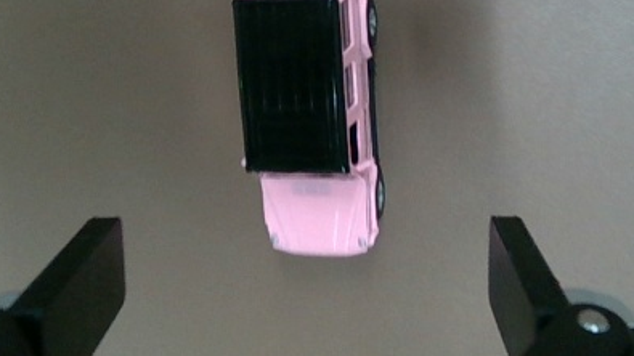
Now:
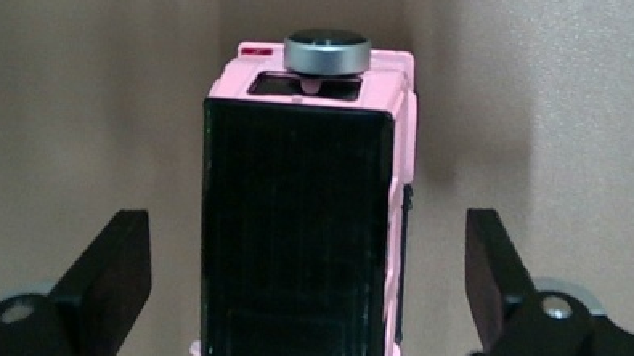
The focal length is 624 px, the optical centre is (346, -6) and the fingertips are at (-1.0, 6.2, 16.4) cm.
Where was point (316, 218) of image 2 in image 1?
[301, 59]
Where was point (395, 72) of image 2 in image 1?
out of view
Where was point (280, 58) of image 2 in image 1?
out of view
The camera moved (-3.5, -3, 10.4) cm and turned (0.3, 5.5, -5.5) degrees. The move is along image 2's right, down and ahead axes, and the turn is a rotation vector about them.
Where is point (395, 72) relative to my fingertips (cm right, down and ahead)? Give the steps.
In image 1: out of view, so can't triangulate
Depth by eye: about 15.2 cm
Right of the camera = (x - centre x) * depth / focal length = (395 - 346) * 15.2 / 624 = 1.2 cm
Down from the camera = (y - centre y) * depth / focal length = (72 - (-6)) * 15.2 / 624 = 1.9 cm
Offset = (right, down, depth) - fingertips = (1.2, 1.9, 15.2) - (-1.0, 6.2, 16.4) = (2.2, -4.3, -1.2) cm
Between the fingers? no
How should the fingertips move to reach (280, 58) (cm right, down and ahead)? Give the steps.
In image 1: out of view, so can't triangulate
Depth by eye: about 15.7 cm
Right of the camera = (x - centre x) * depth / focal length = (280 - 346) * 15.7 / 624 = -1.7 cm
Down from the camera = (y - centre y) * depth / focal length = (58 - (-6)) * 15.7 / 624 = 1.6 cm
Offset = (right, down, depth) - fingertips = (-1.7, 1.6, 15.7) - (-1.0, 6.2, 16.4) = (-0.7, -4.6, -0.7) cm
Between the fingers? no
